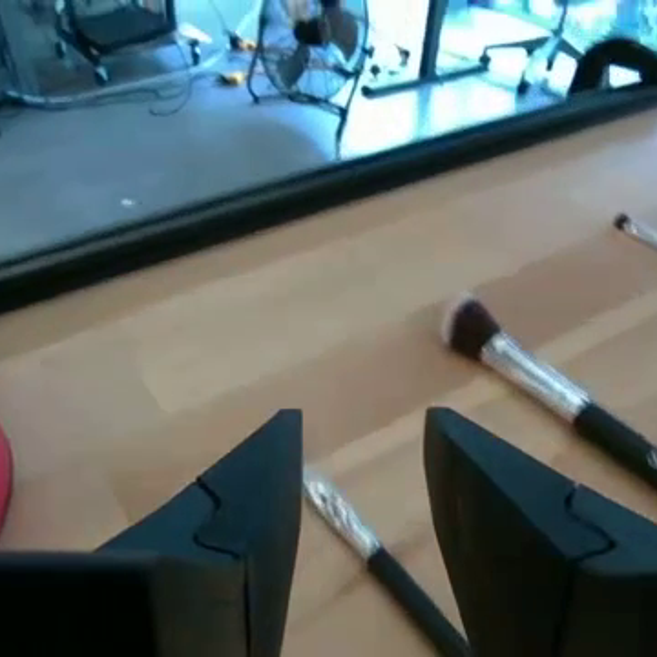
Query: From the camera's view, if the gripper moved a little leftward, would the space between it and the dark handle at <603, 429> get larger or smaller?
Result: Larger
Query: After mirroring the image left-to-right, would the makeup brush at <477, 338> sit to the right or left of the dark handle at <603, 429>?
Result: Right
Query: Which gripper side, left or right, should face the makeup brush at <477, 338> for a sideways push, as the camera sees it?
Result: Right
